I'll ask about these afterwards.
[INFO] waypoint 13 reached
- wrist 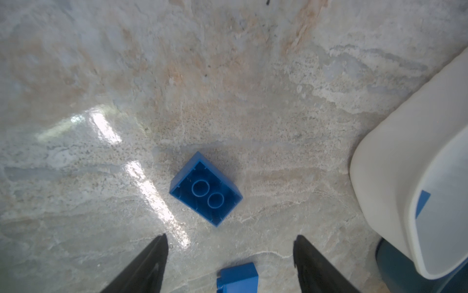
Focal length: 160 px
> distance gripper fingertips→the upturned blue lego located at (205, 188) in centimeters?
approximately 4.4 cm
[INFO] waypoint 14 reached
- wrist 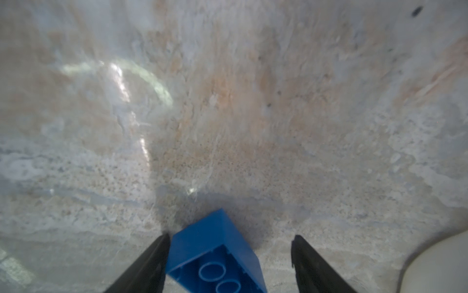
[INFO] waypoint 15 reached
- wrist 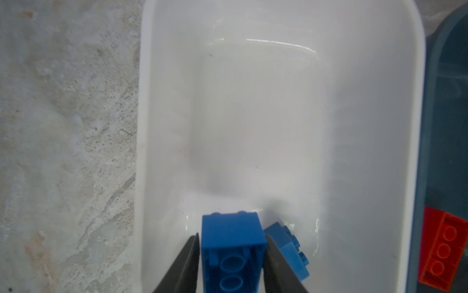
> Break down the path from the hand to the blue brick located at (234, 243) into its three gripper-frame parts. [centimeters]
0.3 cm to the right, 1.7 cm up, 1.1 cm back
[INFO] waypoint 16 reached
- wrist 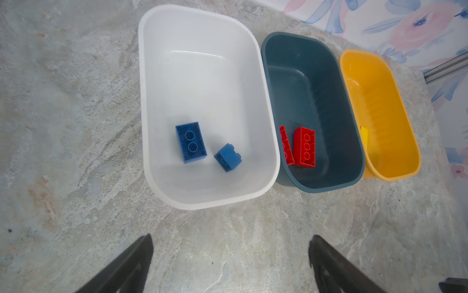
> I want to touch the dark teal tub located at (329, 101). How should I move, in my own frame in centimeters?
19.5 cm to the right, 2.3 cm up, 25.9 cm forward
